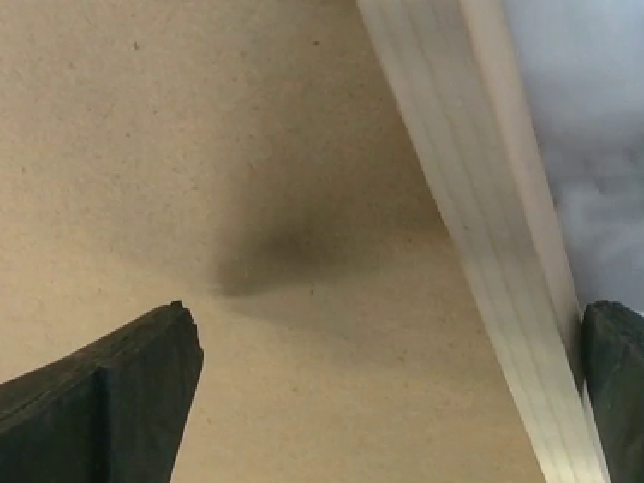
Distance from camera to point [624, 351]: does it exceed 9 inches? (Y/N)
N
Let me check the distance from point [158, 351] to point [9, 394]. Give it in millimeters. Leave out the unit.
34
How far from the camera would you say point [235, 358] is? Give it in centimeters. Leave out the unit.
19.8
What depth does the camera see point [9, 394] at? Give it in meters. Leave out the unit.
0.100
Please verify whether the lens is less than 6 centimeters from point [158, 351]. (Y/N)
N
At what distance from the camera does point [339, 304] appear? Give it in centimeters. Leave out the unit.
17.0
